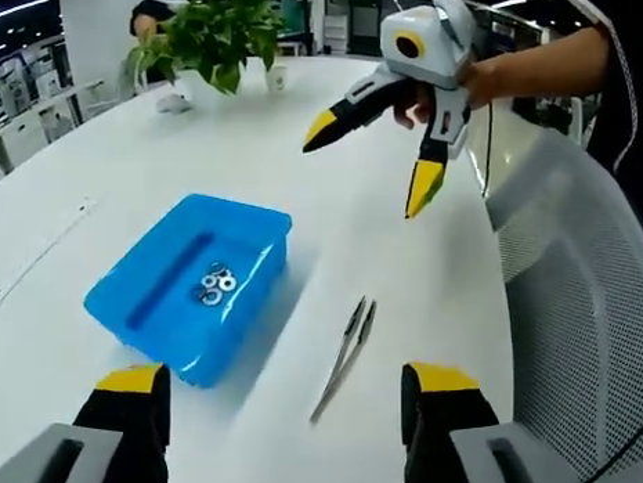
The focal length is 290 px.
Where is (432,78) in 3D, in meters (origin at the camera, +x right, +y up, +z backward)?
(0.105, 0.145, -0.222)

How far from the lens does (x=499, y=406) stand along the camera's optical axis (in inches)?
7.14

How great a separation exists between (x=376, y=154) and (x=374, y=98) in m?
0.229

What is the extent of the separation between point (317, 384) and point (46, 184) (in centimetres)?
66.2

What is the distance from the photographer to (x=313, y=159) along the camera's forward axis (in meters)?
0.459

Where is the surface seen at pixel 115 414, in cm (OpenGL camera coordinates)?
(-5.8, -5.2, -5.8)

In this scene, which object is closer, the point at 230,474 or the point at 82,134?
the point at 230,474

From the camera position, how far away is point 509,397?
0.609 ft

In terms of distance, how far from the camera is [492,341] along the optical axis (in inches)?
9.02

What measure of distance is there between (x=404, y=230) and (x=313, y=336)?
0.576ft

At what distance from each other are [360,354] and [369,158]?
1.128 ft

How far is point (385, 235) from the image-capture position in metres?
0.329

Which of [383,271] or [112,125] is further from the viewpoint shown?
[112,125]

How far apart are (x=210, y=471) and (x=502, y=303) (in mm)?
301

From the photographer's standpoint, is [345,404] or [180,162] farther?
[180,162]

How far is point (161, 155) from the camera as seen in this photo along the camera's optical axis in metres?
0.474

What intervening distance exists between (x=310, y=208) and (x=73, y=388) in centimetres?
33.0

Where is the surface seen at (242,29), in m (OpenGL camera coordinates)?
(-0.159, 0.475, -0.509)

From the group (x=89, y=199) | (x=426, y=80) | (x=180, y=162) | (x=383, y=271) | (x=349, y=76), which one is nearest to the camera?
(x=426, y=80)

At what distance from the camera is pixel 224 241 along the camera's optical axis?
1.002 ft

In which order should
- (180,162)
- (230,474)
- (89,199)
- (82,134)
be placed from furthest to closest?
1. (82,134)
2. (180,162)
3. (89,199)
4. (230,474)

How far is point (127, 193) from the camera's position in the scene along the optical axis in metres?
0.379

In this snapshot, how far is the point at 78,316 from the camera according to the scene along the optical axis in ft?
0.699
